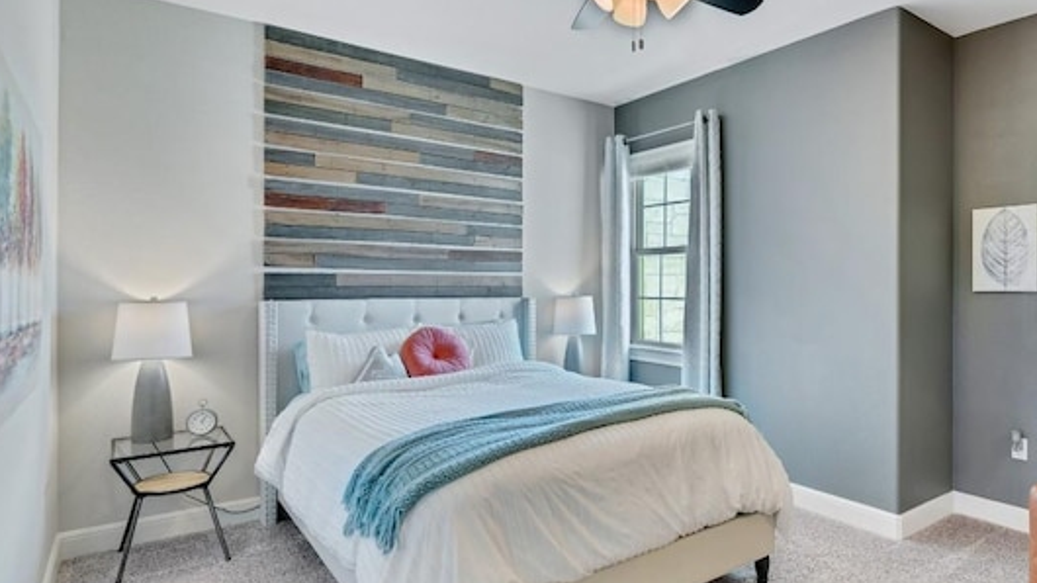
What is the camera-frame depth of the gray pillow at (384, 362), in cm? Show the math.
Opposite edges: (356, 376), (407, 376)
Actual size parallel to the image plane ≈ 27.5 cm
Size in the image = 407 − 356 = 51 px
Focal length ≈ 610 px
Depth = focal length × actual size / size in the image = 610 × 27.5 / 51 = 328.9 cm
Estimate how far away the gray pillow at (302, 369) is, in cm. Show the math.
Opposite edges: (299, 342), (304, 393)
Actual size parallel to the image plane ≈ 28.3 cm
Size in the image = √((304 − 299)² + (393 − 342)²) = 51 px
Depth = focal length × actual size / size in the image = 610 × 28.3 / 51 = 338.5 cm
